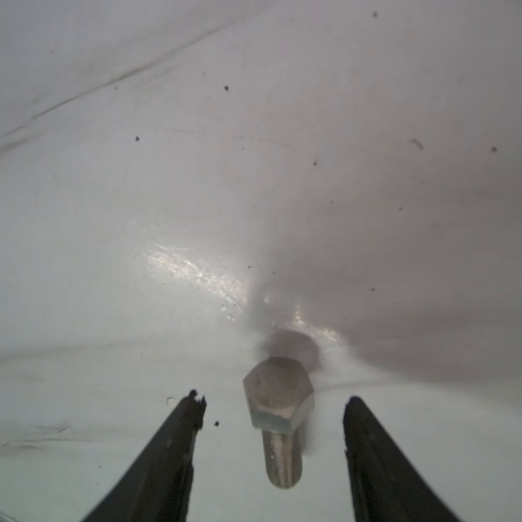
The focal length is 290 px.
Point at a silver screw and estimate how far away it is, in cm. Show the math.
Location: (277, 383)
Opposite edges: (271, 357), (299, 479)
Size in pixels = √((299 − 271)² + (479 − 357)²) = 125 px
Actual size ≈ 5.0 cm
Depth = focal length × actual size ÷ size in pixels = 290 × 5.0 ÷ 125 = 11.6 cm
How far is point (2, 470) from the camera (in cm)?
20.2
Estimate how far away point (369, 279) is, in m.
0.100
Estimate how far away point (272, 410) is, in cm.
9.8
